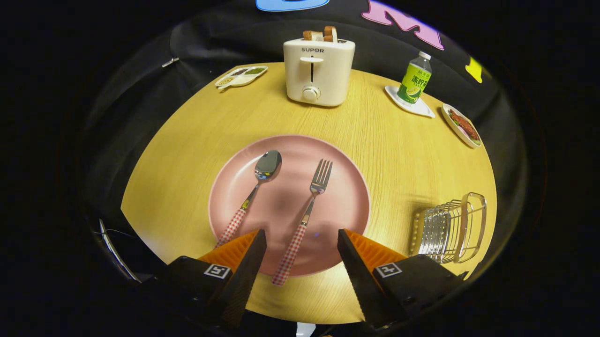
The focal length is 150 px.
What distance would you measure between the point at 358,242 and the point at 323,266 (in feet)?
0.217

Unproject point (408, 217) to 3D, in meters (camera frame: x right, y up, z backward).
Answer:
(0.163, -0.077, -0.191)

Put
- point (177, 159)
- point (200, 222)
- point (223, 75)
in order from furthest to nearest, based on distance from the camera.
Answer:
point (223, 75) > point (177, 159) > point (200, 222)

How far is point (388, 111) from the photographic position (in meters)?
0.305

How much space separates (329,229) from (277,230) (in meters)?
0.067

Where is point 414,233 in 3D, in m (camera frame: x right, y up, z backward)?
(0.168, -0.104, -0.175)

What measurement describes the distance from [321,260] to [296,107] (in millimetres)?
319

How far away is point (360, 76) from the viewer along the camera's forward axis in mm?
400

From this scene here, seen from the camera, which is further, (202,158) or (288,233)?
(202,158)

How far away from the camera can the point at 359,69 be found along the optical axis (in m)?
0.444

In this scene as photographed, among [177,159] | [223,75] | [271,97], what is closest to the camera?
[177,159]

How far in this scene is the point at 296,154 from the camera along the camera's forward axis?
231 millimetres

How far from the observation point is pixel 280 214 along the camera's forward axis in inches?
7.58

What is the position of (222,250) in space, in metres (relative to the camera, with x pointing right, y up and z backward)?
(-0.065, -0.070, -0.096)

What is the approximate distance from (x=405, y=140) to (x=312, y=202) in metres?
0.241

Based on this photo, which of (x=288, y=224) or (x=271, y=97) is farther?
(x=271, y=97)

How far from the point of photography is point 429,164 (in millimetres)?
233

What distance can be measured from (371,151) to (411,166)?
8.4 centimetres

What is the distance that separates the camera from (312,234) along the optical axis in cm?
18.0

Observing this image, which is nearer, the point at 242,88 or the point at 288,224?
the point at 288,224

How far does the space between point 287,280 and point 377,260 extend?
0.450 feet

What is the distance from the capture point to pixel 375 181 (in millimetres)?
221

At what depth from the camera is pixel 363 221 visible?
0.171 metres
